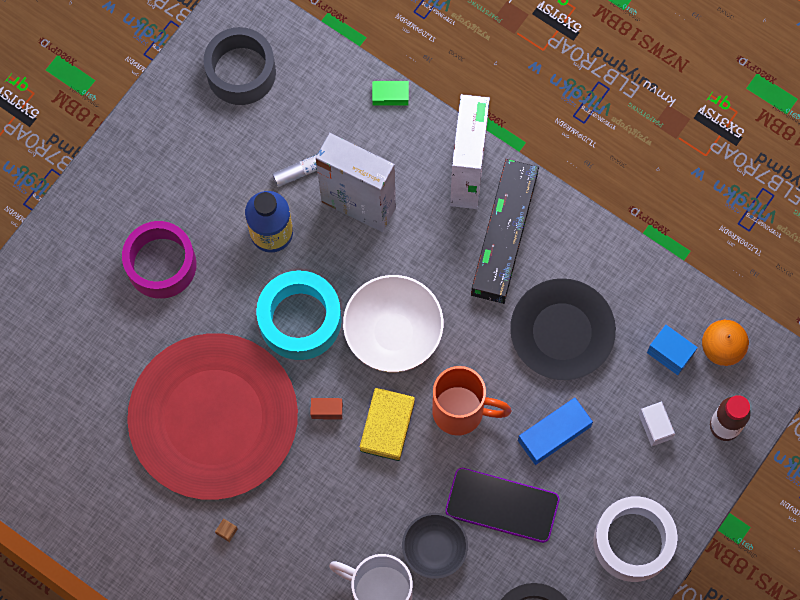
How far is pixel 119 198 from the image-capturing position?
9.283 feet

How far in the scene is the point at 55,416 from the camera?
274.4 centimetres

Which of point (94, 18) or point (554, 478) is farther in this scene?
point (94, 18)

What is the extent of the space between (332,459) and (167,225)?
39.1 centimetres

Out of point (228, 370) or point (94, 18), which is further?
point (94, 18)

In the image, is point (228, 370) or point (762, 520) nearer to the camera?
point (228, 370)

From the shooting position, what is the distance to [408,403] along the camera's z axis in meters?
2.717

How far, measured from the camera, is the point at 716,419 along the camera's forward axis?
2.675 metres

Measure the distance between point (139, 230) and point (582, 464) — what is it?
2.230 feet

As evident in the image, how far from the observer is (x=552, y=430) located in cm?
269.9

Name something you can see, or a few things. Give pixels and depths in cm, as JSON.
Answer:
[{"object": "block", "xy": [671, 349], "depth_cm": 272.0}]

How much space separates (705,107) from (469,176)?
3.069 ft

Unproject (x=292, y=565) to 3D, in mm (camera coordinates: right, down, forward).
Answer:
(-142, 352, 2686)

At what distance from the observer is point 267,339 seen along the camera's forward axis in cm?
272.9

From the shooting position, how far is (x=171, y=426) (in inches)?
107.67

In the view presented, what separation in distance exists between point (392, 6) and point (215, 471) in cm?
115.3

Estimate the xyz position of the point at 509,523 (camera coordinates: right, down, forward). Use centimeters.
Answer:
(14.5, 29.7, 269.1)

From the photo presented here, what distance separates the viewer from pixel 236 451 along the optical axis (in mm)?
2725
